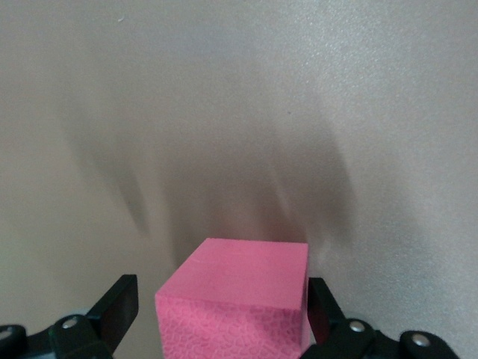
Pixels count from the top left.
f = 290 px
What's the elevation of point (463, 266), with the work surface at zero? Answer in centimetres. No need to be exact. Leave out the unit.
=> 0
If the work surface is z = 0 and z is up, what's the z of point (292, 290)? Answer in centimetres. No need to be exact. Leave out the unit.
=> 4
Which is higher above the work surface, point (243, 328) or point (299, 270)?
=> point (243, 328)
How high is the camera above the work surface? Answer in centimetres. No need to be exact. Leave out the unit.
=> 15
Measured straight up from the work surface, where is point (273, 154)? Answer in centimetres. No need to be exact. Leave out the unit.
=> 0
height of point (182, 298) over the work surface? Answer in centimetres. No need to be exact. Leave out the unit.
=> 6
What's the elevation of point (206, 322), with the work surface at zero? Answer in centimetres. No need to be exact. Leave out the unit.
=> 6
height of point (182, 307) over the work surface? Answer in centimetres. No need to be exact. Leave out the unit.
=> 6
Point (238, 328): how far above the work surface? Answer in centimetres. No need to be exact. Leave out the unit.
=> 6
